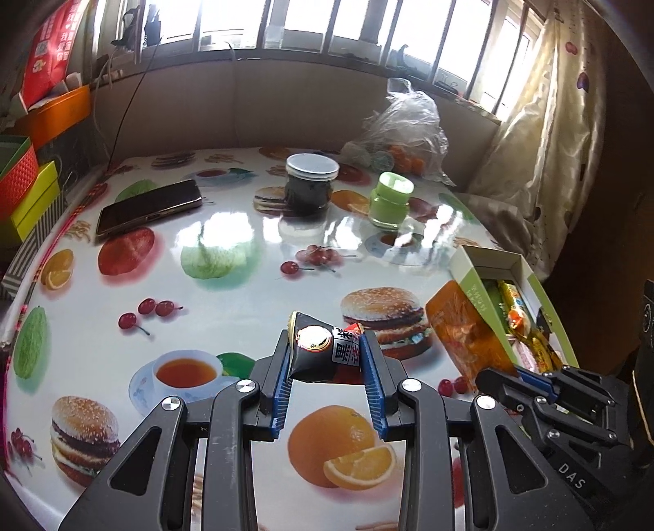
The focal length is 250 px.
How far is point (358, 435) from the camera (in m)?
0.158
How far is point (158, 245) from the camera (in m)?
0.243
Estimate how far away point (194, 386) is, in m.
0.159
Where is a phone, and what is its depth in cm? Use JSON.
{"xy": [149, 206], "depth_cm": 27.1}
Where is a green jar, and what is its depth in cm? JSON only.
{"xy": [389, 200], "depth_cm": 30.8}
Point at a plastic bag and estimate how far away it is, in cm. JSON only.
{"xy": [409, 131], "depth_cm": 40.4}
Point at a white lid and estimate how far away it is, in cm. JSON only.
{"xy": [312, 164], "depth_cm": 30.7}
